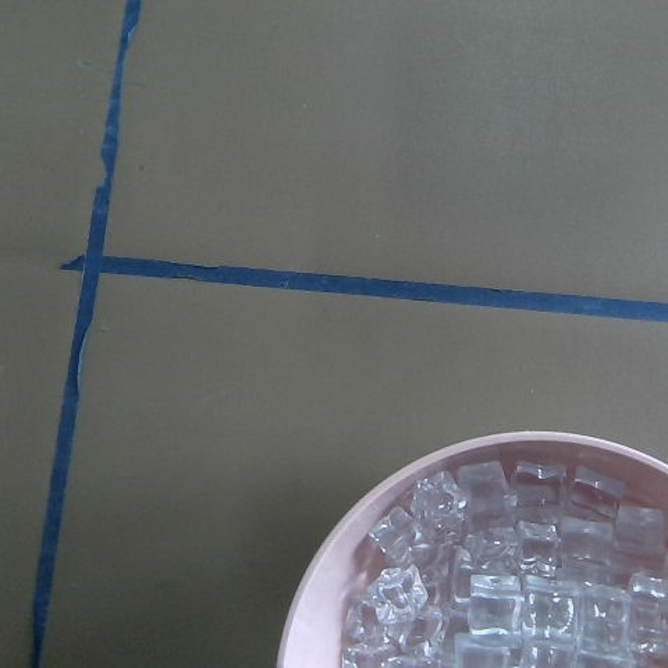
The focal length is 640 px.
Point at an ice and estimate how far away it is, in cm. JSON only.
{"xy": [494, 608], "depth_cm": 28.5}
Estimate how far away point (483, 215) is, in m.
0.35
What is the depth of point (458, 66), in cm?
36.4
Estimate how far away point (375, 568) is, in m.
0.29
